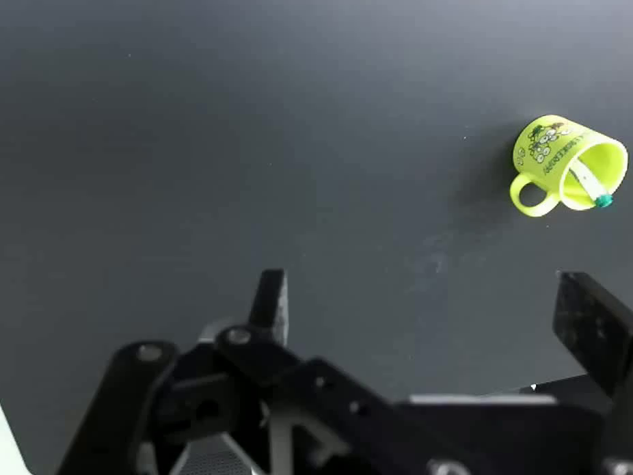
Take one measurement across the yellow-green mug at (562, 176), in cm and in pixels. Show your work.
Physical size ~ 10.3 cm
Edges: (549, 210), (583, 126)
Apparent size = sqrt((583 - 549)**2 + (210 - 126)**2) = 91 px
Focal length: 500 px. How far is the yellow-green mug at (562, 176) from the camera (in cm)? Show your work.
Distance from the camera = focal length * physical size / apparent size = 500 * 10.3 / 91 = 56.6 cm
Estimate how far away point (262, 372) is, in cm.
10.2
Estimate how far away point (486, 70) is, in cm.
57.4
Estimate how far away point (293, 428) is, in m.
0.094
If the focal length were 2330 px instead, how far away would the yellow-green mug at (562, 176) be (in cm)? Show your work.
Distance from the camera = focal length * physical size / apparent size = 2330 * 10.3 / 91 = 263.7 cm
